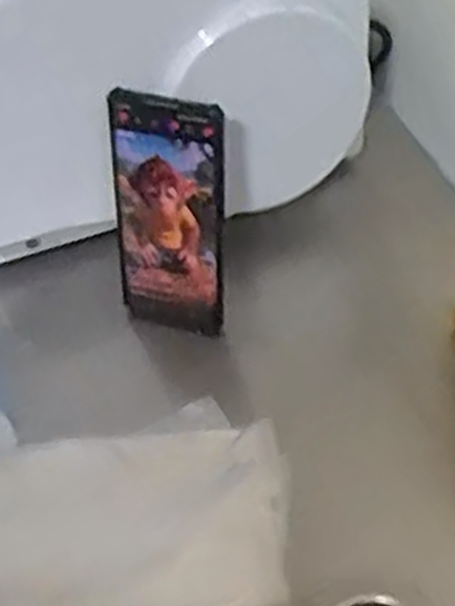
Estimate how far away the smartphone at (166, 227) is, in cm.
61.3
